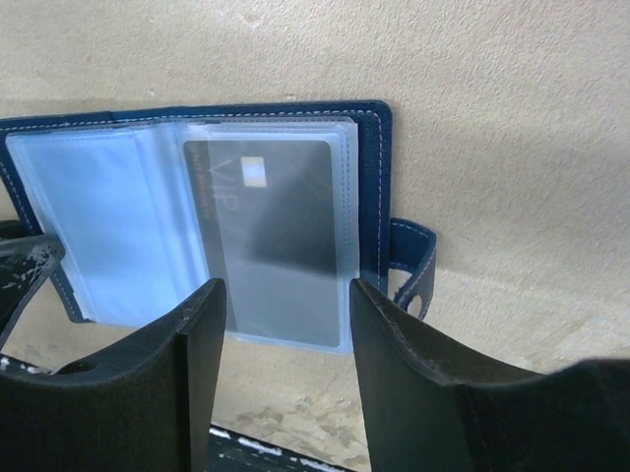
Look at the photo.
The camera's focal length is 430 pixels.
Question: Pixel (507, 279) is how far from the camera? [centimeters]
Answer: 15.9 centimeters

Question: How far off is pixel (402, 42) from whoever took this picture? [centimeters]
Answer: 12.9 centimeters

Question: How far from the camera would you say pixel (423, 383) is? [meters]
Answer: 0.068 meters

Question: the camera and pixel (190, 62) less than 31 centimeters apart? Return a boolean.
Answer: True

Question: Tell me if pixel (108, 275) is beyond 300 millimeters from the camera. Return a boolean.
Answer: False

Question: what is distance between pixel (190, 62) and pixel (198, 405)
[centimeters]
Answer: 11.0 centimeters

